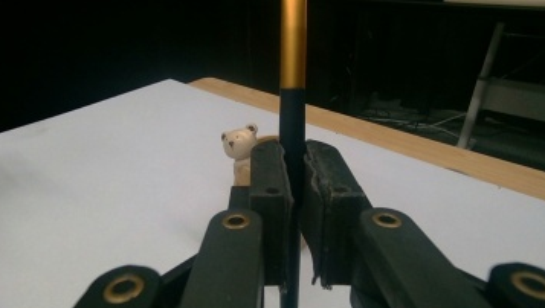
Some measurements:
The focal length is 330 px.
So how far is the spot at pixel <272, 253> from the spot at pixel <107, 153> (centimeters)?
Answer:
42.3 cm
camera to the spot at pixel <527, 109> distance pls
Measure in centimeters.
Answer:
143.1 cm
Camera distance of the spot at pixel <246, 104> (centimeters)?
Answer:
61.3 cm
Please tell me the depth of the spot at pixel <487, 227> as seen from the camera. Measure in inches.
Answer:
12.3 in
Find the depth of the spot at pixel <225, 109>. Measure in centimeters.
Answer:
55.8 cm
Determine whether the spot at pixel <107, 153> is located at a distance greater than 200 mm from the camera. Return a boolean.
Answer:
true
